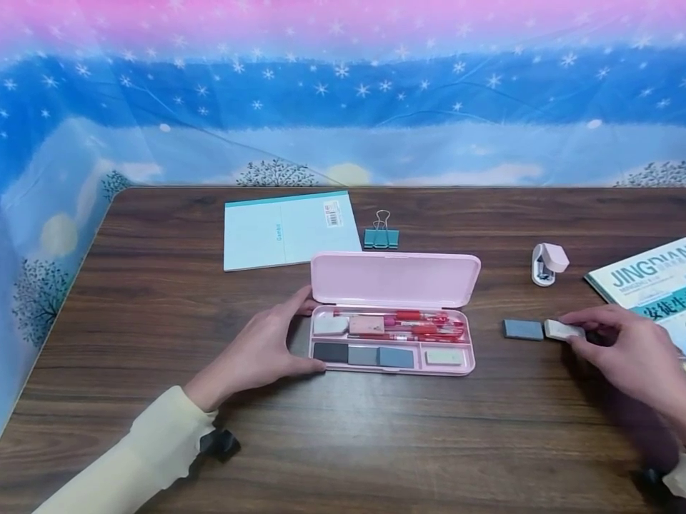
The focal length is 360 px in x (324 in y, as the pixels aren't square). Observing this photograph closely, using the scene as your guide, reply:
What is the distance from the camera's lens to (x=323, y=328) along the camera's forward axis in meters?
0.468

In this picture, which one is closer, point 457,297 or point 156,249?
point 457,297

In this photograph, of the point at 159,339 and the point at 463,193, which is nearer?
the point at 159,339

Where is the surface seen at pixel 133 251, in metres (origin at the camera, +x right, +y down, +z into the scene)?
(-0.328, -0.011, 0.532)

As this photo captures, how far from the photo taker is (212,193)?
0.608 metres

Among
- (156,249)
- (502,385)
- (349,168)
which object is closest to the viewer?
(502,385)

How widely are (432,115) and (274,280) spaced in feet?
1.147

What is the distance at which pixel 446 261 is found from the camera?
1.426ft

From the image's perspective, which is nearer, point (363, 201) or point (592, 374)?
point (592, 374)

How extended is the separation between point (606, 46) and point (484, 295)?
371mm

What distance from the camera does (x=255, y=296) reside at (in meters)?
0.504

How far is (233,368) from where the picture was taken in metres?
0.352

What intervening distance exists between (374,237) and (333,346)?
0.648 ft

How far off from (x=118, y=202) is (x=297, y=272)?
0.359 m

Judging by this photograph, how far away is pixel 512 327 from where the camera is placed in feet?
1.591

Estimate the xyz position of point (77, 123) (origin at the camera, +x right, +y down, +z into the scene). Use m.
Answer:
(-0.428, -0.241, 0.542)

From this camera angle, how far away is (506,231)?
1.920 feet

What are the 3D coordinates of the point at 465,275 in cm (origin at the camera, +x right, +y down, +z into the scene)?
(14.9, 2.6, 45.5)

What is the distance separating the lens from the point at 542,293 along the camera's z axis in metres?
0.530

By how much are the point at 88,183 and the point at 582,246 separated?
2.666 ft

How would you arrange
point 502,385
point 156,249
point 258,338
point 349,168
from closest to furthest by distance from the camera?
point 258,338 → point 502,385 → point 156,249 → point 349,168

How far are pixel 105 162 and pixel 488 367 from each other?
28.38 inches

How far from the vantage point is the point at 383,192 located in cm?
62.6
